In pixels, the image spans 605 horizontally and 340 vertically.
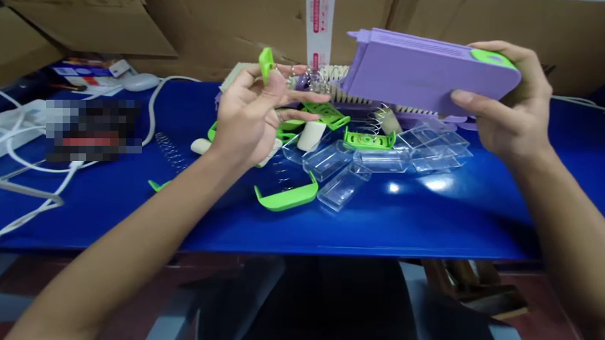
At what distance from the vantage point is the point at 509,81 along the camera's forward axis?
0.17 m

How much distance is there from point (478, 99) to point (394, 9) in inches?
10.83

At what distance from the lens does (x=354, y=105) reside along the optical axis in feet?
1.25

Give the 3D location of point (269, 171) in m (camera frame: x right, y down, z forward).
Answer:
(-0.048, 0.000, 0.356)

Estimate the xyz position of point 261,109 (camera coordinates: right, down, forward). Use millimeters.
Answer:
(-38, -74, 210)

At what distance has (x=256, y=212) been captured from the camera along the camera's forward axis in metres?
0.32

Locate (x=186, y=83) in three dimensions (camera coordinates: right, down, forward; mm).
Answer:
(-252, -247, 494)

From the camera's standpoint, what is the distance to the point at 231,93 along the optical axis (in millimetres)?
225

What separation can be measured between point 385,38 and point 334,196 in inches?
9.87

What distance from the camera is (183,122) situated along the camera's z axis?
0.43m

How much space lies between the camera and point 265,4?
1.049 ft

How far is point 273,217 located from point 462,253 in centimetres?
25.4

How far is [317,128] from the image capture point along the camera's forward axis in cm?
33.5

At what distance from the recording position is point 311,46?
38.8 cm

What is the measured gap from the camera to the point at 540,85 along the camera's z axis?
0.17 m
